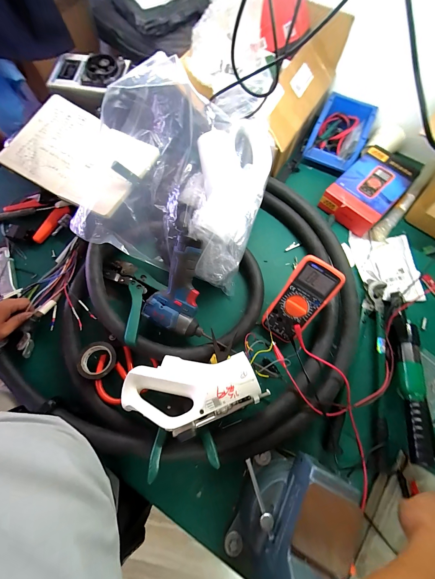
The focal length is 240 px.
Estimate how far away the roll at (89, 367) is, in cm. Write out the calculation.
Opposite edges: (78, 362), (116, 362)
True size ~ 7.2 cm
Apparent size = 116 - 78 = 38 px
Distance from the camera = focal length * true size / apparent size = 240 * 7.2 / 38 = 45.5 cm
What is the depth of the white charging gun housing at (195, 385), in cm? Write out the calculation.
Opposite edges: (124, 410), (243, 351)
True size ~ 21.8 cm
Apparent size = sqrt((243 - 124)**2 + (410 - 351)**2) = 133 px
Distance from the camera = focal length * true size / apparent size = 240 * 21.8 / 133 = 39.3 cm
